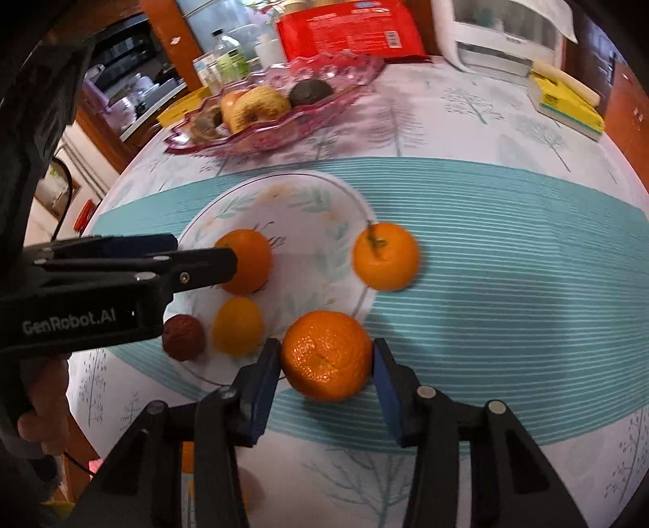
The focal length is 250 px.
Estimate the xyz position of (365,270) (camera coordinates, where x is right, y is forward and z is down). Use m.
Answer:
(0.021, 0.130, -0.005)

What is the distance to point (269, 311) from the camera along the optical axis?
6.31 inches

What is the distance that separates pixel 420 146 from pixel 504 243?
0.126 m

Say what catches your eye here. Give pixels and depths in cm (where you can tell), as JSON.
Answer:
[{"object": "stemmed mandarin", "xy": [384, 256], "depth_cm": 12.2}, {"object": "yellow sponge pack", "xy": [568, 108]}]

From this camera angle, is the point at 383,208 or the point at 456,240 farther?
the point at 383,208

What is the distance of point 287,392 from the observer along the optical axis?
5.25 inches

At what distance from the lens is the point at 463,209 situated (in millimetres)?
161

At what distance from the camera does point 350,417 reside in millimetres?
119

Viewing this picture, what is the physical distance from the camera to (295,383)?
0.105 metres

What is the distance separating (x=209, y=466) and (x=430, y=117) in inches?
13.29

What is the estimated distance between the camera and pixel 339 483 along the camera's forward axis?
0.102 metres

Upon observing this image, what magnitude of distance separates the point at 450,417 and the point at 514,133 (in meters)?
0.314

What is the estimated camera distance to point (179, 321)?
0.480 feet

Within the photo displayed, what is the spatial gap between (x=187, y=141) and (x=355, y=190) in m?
0.219

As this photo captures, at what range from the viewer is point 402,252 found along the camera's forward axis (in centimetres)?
12.3

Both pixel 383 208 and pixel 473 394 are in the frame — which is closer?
pixel 473 394

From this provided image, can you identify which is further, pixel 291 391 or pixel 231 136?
pixel 231 136

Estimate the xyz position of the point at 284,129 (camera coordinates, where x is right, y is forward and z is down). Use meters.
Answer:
(-0.034, 0.178, -0.125)
